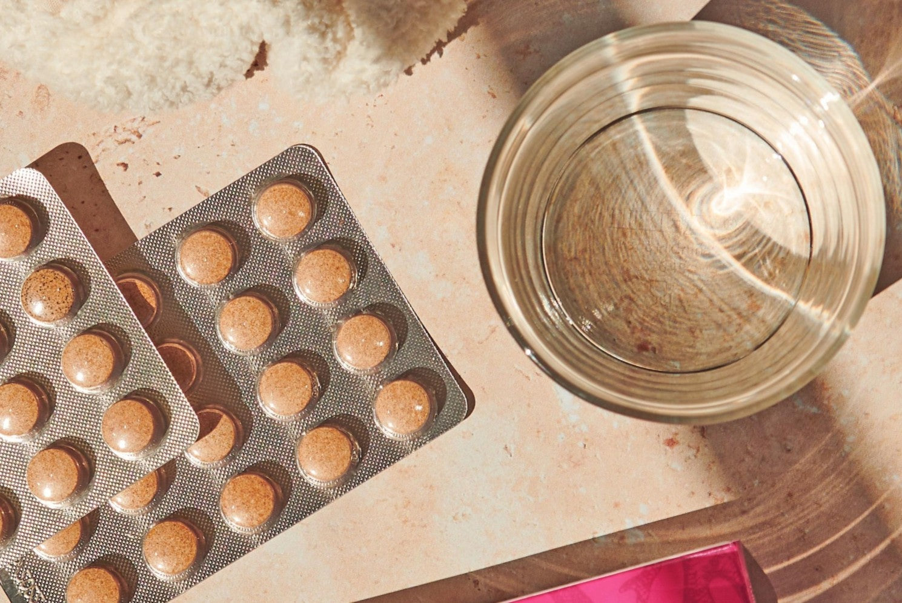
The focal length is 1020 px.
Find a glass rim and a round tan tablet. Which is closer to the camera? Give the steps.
Glass rim: pixel (498, 199), depth ≈ 17.5 cm
Round tan tablet: pixel (57, 475), depth ≈ 19.7 cm
Depths: 17.5 < 19.7
Answer: glass rim
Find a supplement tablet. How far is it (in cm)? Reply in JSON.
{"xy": [286, 389], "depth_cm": 19.8}
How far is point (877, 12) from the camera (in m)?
0.20
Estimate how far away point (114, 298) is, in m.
0.20
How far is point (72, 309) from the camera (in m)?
0.20
